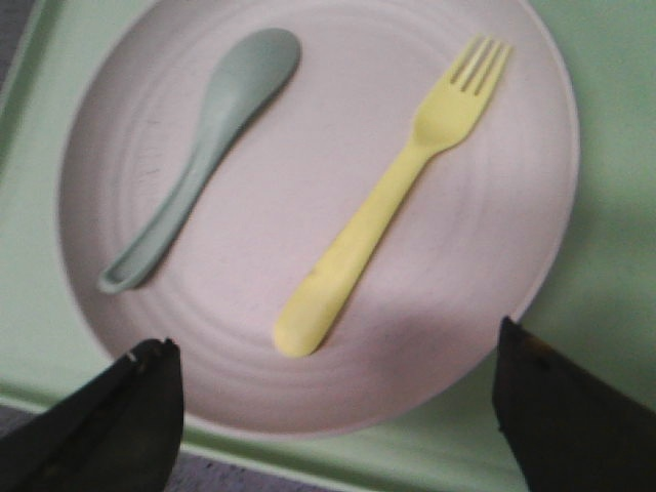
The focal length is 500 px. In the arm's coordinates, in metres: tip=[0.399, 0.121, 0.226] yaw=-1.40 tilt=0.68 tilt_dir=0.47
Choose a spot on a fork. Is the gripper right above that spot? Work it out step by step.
Fork: pixel (395, 196)
Where the gripper would land: (388, 375)
Gap right in the picture ≈ 0.006 m
Gap up in the picture ≈ 0.075 m
Picture right, in the arm's axes = (cos(yaw), sin(yaw)) = (cos(-1.40), sin(-1.40)) = (0.170, -0.985)
Picture up, in the arm's axes = (-sin(yaw), cos(yaw)) = (0.985, 0.170)
Move = gap right * picture right + gap up * picture up = 0.006 * (0.170, -0.985) + 0.075 * (0.985, 0.170) = (0.075, 0.007) m
New position = tip + move = (0.399, 0.121) + (0.075, 0.007) = (0.474, 0.128) m
Length of the move = sqrt(0.075^2 + 0.007^2) = 0.075 m
Lined up (within 0.02 m)? 0.075 >= 0.02, so no
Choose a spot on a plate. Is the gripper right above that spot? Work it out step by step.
Plate: pixel (308, 378)
Where the gripper would land: (388, 375)
Gap right in the picture ≈ -0.036 m
Gap up in the picture ≈ -0.001 m
Picture right, in the arm's axes = (cos(yaw), sin(yaw)) = (cos(-1.40), sin(-1.40)) = (0.170, -0.985)
Picture up, in the arm's axes = (-sin(yaw), cos(yaw)) = (0.985, 0.170)
Move = gap right * picture right + gap up * picture up = -0.036 * (0.170, -0.985) + (-0.001) * (0.985, 0.170) = (-0.007, 0.035) m
New position = tip + move = (0.399, 0.121) + (-0.007, 0.035) = (0.392, 0.156) m
Length of the move = sqrt((-0.007)^2 + 0.035^2) = 0.036 m
Lined up (within 0.02 m)? 0.036 >= 0.02, so no
